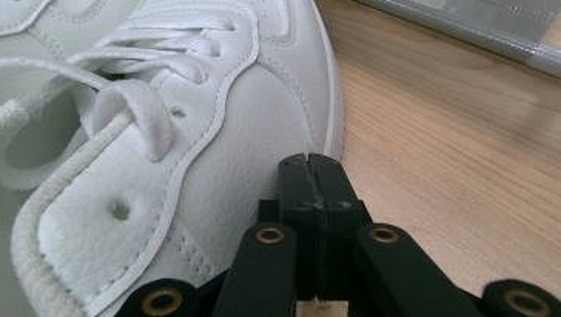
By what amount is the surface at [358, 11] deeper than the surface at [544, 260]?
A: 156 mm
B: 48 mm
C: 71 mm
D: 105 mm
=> C
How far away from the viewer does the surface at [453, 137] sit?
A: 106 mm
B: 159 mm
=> B
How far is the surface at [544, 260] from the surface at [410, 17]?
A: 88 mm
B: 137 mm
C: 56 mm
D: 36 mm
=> B
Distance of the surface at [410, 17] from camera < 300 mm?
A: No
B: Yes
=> B
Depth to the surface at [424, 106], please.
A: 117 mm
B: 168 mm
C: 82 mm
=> B
